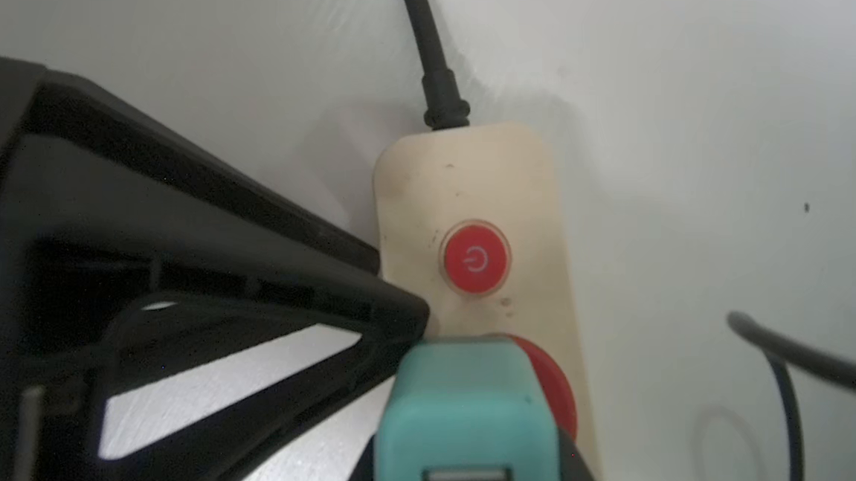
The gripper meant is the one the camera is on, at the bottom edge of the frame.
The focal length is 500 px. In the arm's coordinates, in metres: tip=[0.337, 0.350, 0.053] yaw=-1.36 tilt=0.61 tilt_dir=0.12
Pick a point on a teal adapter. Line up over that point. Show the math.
Teal adapter: pixel (465, 425)
Where the gripper would land: (467, 462)
Error right in the image: about -0.002 m
Error up in the image: about 0.014 m
Image right, in the arm's axes = (cos(yaw), sin(yaw)) = (cos(-1.36), sin(-1.36)) = (0.209, -0.978)
Image up, in the arm's axes = (-sin(yaw), cos(yaw)) = (0.978, 0.209)
Move = error right * image right + error up * image up = -0.002 * (0.209, -0.978) + 0.014 * (0.978, 0.209) = (0.013, 0.005) m
Target = tip + move = (0.337, 0.350) + (0.013, 0.005) = (0.350, 0.355) m
Distance to move = sqrt(0.013^2 + 0.005^2) = 0.014 m
Lined up to begin with (within 0.02 m)? 0.014 < 0.02, so yes
